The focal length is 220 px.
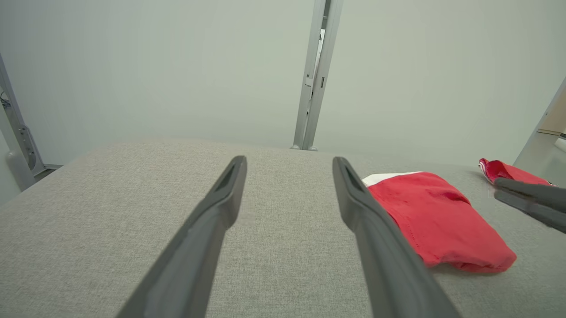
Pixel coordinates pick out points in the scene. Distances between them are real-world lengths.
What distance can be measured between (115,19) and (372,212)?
2.837 ft

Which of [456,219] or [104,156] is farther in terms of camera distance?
[104,156]

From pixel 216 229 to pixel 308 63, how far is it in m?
0.719

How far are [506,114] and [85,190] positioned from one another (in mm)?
1305

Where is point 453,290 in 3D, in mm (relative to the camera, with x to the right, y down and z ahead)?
(192, 156, 231)

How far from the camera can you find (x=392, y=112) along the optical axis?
79.8 cm

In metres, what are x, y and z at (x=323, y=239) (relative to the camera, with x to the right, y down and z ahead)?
(0.051, 0.111, 0.272)

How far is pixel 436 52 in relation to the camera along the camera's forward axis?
0.707m

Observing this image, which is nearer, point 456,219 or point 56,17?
point 456,219

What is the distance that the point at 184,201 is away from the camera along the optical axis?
30.3 centimetres

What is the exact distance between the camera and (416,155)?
2.913 ft

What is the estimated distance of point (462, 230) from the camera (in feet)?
0.871

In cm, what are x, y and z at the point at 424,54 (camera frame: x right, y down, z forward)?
(47.6, -32.6, 70.8)

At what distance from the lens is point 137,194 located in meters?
0.308

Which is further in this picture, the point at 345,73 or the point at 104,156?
the point at 345,73

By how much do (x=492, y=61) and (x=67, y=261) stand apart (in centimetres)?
117.5

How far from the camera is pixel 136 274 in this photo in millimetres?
210

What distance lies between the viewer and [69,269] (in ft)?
0.673

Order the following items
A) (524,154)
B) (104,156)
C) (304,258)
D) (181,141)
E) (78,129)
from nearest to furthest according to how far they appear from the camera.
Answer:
1. (304,258)
2. (104,156)
3. (181,141)
4. (78,129)
5. (524,154)

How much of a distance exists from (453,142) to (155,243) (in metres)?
1.063

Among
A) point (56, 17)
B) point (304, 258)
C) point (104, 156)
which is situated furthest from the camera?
point (56, 17)

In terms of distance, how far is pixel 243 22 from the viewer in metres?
0.644

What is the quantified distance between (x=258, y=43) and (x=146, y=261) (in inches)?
25.42
